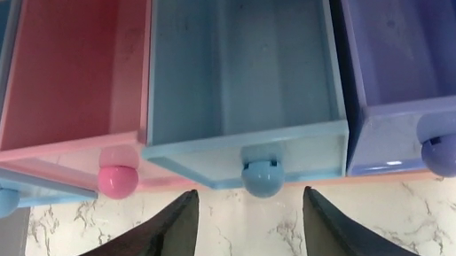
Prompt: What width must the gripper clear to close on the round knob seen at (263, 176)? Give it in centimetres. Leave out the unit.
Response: 1.8

